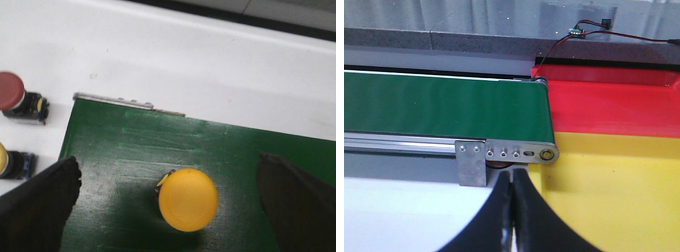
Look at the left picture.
What's the 3D distance the yellow button at pixel [188, 199] to the belt at pixel [131, 142]? In inches, please. A rough figure will do. distance from the yellow button at pixel [188, 199] to the belt at pixel [131, 142] is roughly 4 inches
Compute the depth of the belt at pixel [131, 142] in camera coordinates. In inches, please. A rough figure will do. The depth of the belt at pixel [131, 142] is 10 inches.
Is the yellow button at pixel [188, 199]'s width under 0.8 inches? Return a boolean. False
